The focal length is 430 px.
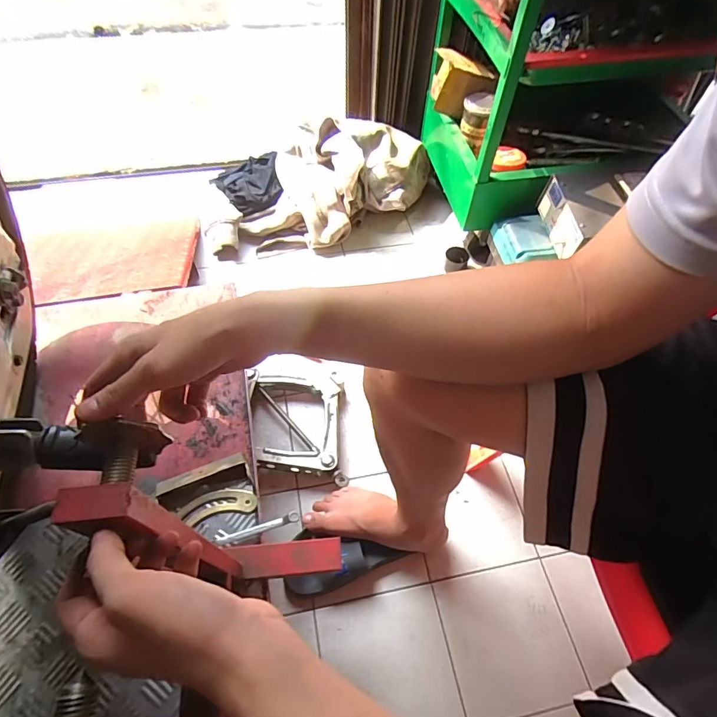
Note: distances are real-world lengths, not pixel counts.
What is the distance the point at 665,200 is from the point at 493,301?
0.105 metres

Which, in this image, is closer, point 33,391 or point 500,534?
point 33,391

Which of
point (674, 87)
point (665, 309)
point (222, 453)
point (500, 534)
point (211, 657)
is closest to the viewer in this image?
point (211, 657)

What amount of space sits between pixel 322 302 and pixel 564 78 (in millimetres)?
782

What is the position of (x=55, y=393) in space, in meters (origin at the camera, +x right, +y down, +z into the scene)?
(-0.477, 0.055, 0.683)

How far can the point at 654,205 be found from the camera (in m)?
0.243

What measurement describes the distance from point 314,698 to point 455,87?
42.74 inches

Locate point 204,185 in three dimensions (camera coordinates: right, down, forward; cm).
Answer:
(-40.5, -45.4, 114.5)

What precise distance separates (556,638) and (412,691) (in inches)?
9.47

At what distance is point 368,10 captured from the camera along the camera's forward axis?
1050 millimetres

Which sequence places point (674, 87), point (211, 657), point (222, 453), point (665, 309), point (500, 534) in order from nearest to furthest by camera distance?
point (211, 657), point (665, 309), point (222, 453), point (500, 534), point (674, 87)

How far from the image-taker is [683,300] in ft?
0.837

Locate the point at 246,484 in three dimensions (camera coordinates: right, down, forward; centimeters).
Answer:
(-16.1, 18.1, 62.0)

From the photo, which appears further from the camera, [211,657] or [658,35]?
[658,35]

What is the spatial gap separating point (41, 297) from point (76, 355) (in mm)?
165

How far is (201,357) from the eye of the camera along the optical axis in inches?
11.09

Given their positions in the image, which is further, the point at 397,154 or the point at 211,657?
the point at 397,154

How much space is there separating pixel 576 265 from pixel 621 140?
93.8 centimetres

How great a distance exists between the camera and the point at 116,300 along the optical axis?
2.550 feet

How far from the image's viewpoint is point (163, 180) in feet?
3.863

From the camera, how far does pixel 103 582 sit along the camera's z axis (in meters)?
0.209

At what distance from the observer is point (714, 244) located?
224mm

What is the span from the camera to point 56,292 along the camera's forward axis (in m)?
0.804
